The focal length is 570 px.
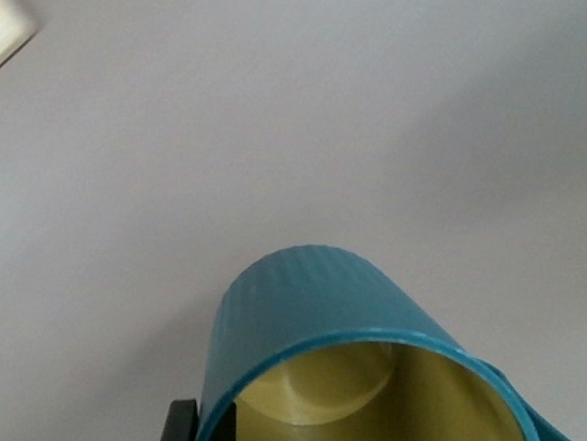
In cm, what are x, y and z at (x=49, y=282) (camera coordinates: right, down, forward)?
(-16.9, 4.3, 37.7)

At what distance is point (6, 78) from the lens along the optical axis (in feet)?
1.145

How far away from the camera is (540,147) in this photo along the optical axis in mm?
377

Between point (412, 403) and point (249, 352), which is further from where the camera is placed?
point (412, 403)

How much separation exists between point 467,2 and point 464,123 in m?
0.073

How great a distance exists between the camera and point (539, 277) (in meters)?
0.395

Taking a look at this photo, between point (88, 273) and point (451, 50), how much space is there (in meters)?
0.277

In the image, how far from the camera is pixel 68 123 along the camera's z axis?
35.7 cm

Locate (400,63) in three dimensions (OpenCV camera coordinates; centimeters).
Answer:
(6.6, -9.8, 36.1)

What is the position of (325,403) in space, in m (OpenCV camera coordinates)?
(0.012, 0.069, 0.215)

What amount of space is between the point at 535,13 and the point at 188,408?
324mm

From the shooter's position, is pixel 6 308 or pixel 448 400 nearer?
pixel 448 400

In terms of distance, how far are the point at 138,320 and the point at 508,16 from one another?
309mm

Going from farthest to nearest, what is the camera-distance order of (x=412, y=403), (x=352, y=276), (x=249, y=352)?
(x=412, y=403), (x=352, y=276), (x=249, y=352)

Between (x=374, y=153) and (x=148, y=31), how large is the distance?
16.2 centimetres

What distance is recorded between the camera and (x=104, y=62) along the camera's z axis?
0.351 meters

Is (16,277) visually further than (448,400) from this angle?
Yes

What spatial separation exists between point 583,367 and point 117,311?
326 millimetres

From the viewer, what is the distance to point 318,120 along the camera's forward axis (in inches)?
14.40

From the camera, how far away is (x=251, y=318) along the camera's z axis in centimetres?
15.2

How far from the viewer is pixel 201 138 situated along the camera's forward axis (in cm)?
36.4

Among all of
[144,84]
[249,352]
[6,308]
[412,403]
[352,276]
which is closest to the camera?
[249,352]

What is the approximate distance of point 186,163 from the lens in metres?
0.367
